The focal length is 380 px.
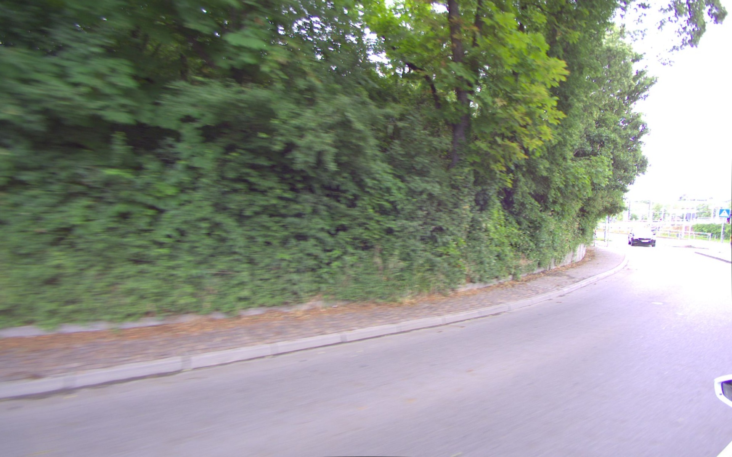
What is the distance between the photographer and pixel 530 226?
1254 cm

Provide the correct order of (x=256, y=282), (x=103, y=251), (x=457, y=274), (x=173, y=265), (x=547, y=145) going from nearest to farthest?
(x=103, y=251)
(x=173, y=265)
(x=256, y=282)
(x=457, y=274)
(x=547, y=145)

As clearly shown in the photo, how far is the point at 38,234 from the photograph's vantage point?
4618 mm

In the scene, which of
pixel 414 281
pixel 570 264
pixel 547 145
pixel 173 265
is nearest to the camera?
pixel 173 265

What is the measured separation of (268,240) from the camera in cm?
616

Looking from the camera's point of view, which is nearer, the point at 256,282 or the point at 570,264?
the point at 256,282

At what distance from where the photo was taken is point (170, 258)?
17.4 feet

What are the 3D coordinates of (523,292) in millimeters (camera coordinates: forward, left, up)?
(8593, -3542, -1347)

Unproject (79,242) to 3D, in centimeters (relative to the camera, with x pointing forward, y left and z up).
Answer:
(483, 373, -14)

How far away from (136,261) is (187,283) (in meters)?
0.78

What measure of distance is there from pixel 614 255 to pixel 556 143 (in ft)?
37.1

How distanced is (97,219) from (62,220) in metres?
0.35

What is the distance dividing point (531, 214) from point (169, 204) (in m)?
10.6

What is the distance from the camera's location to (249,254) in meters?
6.02

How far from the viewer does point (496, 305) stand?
7436 millimetres

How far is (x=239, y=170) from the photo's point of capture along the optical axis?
5.66 meters

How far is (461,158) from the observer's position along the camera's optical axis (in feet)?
28.3

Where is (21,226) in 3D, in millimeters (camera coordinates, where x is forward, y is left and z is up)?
(4536, 4195, 61)

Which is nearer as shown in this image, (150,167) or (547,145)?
(150,167)

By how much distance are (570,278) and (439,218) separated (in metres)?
5.58

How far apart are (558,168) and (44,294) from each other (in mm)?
13897

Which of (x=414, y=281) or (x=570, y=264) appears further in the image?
(x=570, y=264)

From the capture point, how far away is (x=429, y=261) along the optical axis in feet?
25.7
